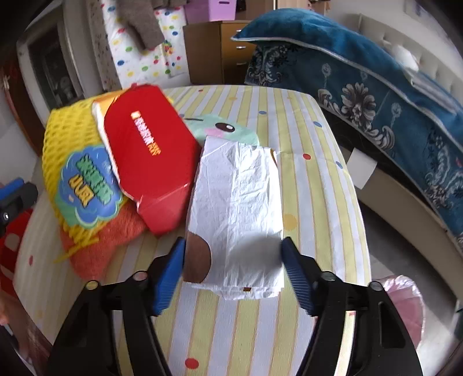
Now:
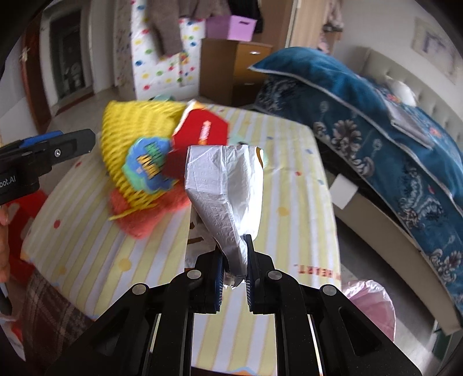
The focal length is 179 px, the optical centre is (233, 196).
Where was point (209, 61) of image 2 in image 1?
[194, 47]
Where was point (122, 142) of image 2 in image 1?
[57, 159]
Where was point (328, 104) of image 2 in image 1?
[331, 67]
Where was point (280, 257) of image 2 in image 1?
[285, 301]
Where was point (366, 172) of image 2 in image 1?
[385, 145]
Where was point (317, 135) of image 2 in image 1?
[323, 104]
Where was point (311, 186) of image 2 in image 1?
[327, 173]
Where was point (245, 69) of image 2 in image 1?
[234, 49]
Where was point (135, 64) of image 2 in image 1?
[117, 64]
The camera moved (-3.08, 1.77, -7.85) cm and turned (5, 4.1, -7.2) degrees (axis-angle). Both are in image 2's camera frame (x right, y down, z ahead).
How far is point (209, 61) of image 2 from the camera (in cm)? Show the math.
Match in image 1: (194, 47)
Lens distortion: too large to triangulate
Depth by eye ≈ 116.7 cm
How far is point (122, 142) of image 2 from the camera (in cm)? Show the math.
Match in image 1: (57, 159)
Lens distortion: too large to triangulate
Depth by eye ≈ 16.2 cm
